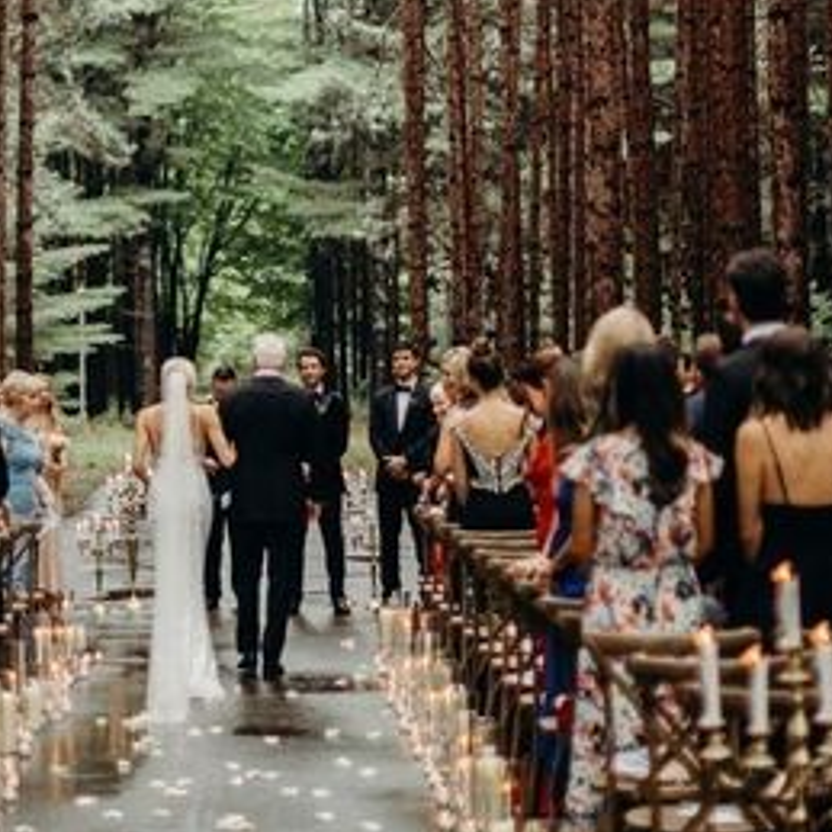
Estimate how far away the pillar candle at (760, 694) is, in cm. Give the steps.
Endpoints: (757, 648), (758, 739)
True size ≈ 21.8 cm
Size in the image = √((758 − 757)² + (739 − 648)²) = 91 px
Focal length ≈ 2950 px
Depth = focal length × true size ÷ size in the image = 2950 × 21.8 ÷ 91 = 706.7 cm
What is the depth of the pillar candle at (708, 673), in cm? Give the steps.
Endpoints: (706, 627), (712, 733)
True size ≈ 26.0 cm
Size in the image = √((712 − 706)² + (733 − 627)²) = 106 px
Depth = focal length × true size ÷ size in the image = 2950 × 26.0 ÷ 106 = 723.6 cm
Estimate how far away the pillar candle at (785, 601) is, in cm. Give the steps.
Endpoints: (785, 562), (788, 651)
True size ≈ 21.9 cm
Size in the image = √((788 − 785)² + (651 − 562)²) = 89 px
Depth = focal length × true size ÷ size in the image = 2950 × 21.9 ÷ 89 = 725.9 cm
